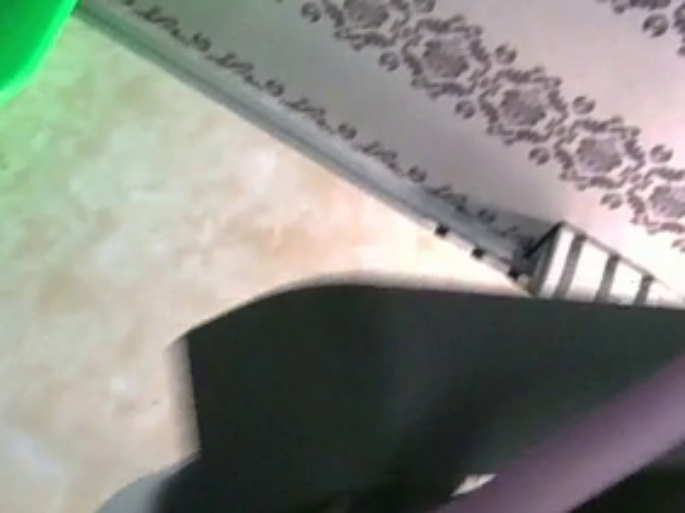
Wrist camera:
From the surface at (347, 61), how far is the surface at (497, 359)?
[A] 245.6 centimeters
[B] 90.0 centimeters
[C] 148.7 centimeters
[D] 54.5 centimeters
[D]
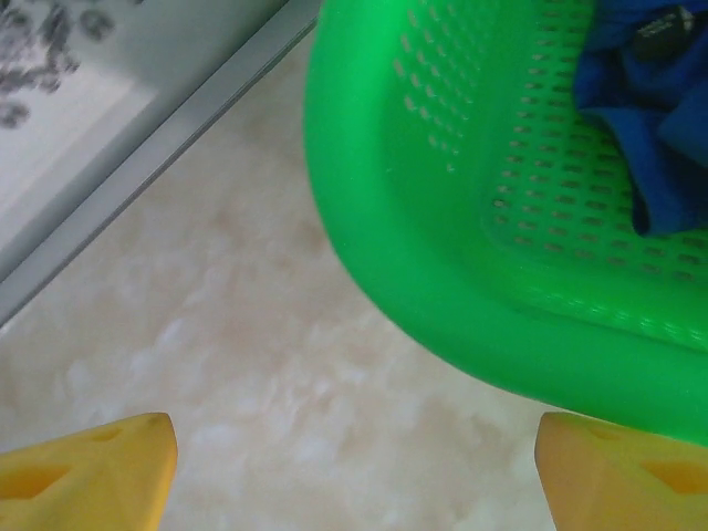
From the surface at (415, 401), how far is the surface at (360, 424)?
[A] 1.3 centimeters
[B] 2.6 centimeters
[B]
